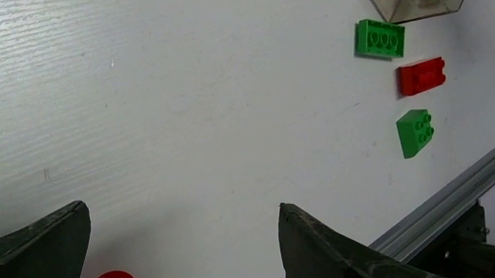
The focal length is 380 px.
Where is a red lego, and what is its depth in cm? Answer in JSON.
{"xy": [418, 77], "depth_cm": 39.6}
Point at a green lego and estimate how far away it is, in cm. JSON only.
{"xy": [416, 131], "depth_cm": 40.6}
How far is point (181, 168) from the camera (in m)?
0.280
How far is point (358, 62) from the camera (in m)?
0.371
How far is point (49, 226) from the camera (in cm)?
11.3
